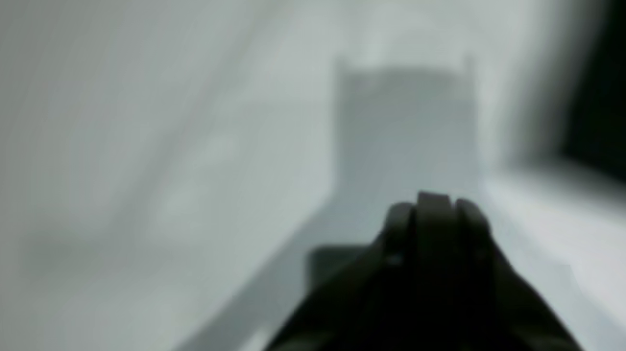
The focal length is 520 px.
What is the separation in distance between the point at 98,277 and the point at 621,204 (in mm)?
147

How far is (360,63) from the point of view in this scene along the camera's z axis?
0.151 meters

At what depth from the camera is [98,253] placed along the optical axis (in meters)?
0.162

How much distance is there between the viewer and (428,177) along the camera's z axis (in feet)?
0.452

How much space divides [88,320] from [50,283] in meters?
0.016

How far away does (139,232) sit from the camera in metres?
0.160

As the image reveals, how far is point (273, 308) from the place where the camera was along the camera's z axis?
141 mm

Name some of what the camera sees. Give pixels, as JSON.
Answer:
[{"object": "glossy white table", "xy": [43, 137]}]

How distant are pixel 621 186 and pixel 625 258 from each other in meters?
0.020

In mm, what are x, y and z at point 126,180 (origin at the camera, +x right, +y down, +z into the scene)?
(-52, 2, 165)

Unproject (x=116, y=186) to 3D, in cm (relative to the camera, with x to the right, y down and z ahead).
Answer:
(-5.4, 0.4, 16.5)

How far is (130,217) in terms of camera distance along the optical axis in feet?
0.531

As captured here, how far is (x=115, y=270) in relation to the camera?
0.159 meters

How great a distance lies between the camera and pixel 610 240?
0.126 meters

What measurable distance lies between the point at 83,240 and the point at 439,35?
4.58 inches
